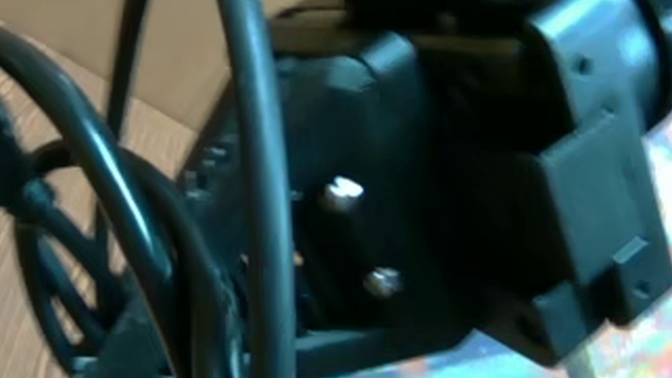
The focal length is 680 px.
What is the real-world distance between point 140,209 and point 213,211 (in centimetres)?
4.5

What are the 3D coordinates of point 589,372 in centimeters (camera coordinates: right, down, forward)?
(41.2, 30.4, 115.2)

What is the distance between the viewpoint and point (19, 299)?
49.1 centimetres

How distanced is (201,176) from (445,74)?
0.049 metres

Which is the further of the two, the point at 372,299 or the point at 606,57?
the point at 372,299

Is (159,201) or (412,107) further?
(412,107)

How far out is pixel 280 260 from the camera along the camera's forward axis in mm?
70

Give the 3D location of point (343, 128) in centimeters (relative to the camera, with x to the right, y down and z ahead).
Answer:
(0.1, -1.1, 12.5)

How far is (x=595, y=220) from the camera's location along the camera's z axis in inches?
4.78

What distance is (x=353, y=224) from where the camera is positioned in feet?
0.432

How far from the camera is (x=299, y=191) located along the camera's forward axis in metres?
0.127

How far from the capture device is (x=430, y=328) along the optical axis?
5.70 inches

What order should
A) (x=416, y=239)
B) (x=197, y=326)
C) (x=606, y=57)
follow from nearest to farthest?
(x=197, y=326)
(x=606, y=57)
(x=416, y=239)

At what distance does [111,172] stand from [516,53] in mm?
69

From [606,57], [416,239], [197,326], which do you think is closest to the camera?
[197,326]

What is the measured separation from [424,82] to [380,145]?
0.55 inches

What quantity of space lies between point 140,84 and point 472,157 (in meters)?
0.728

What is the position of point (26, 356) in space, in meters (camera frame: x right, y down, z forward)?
(-0.224, 0.121, 0.460)

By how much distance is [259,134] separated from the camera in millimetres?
69

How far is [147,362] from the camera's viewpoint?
0.121 meters

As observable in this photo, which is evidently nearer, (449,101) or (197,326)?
(197,326)

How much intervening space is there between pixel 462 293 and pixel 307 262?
33mm

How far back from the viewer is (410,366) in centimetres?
112.6
